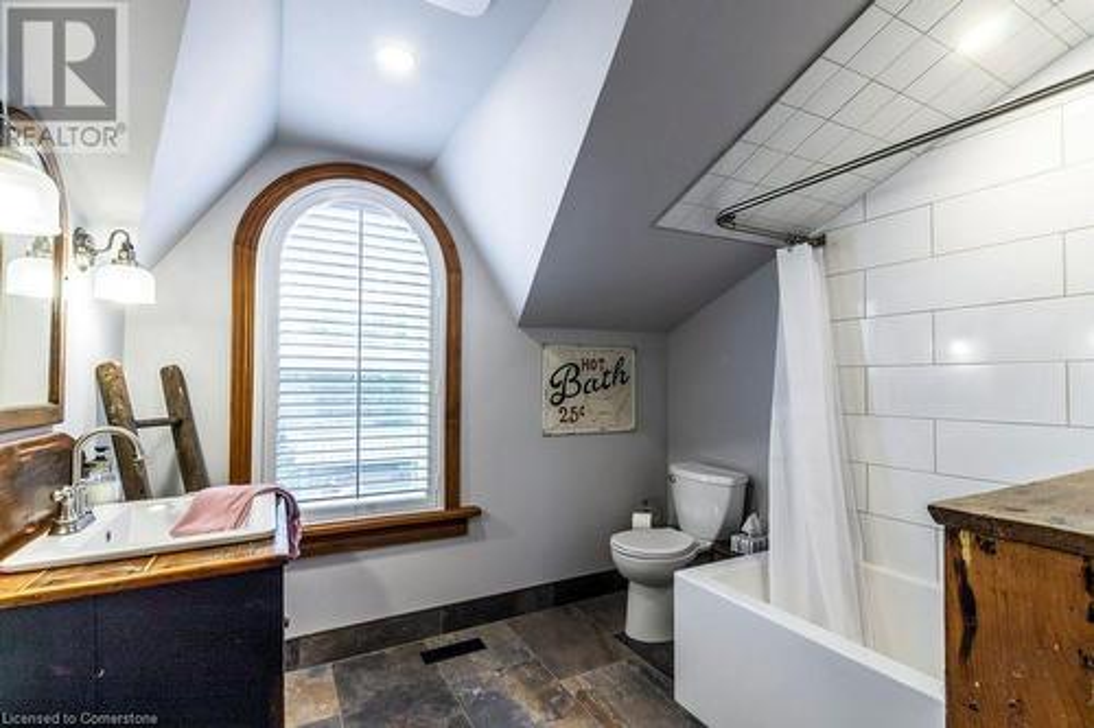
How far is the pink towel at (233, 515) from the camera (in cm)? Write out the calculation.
Opposite edges: (172, 528), (300, 552)
Actual span: about 38.3 cm
Span in pixels = sqrt((300 - 172)^2 + (552 - 528)^2) = 130 px
Focal length: about 500 px
Depth = focal length * actual span / span in pixels = 500 * 38.3 / 130 = 147.3 cm
